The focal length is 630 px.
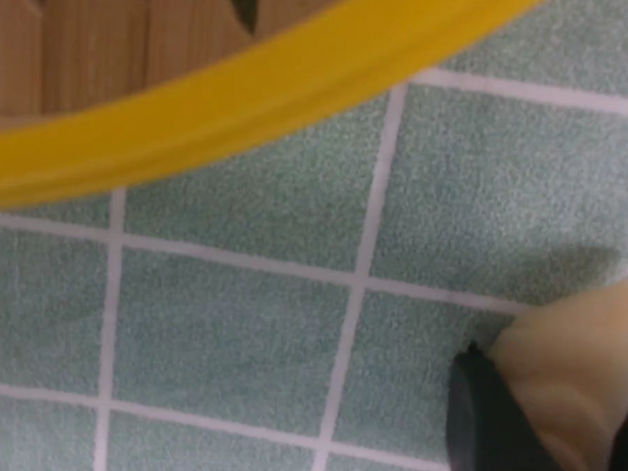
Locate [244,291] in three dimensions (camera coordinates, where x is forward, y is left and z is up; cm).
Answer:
(12.5, 1.4, -1.1)

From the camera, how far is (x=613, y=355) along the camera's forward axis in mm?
113

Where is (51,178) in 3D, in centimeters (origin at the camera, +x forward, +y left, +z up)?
(9.6, 4.0, 0.9)

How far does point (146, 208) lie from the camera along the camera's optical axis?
120 millimetres

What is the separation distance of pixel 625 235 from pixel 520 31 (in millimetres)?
41

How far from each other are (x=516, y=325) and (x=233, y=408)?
6.0cm

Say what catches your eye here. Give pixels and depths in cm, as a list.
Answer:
- small cream pleated crescent dumpling (581, 349): 11.3 cm

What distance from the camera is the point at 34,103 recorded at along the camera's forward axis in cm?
10.9

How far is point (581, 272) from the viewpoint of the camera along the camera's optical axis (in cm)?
11.8

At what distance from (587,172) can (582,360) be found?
33mm

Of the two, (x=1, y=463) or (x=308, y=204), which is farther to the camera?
(x=1, y=463)

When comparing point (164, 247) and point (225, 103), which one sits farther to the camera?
point (164, 247)

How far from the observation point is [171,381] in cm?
13.3

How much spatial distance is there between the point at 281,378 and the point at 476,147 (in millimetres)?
60

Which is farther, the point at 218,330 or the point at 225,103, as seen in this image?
the point at 218,330

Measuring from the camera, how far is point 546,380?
0.376ft

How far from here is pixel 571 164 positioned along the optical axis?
0.11m

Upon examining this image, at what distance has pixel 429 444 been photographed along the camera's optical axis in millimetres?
133
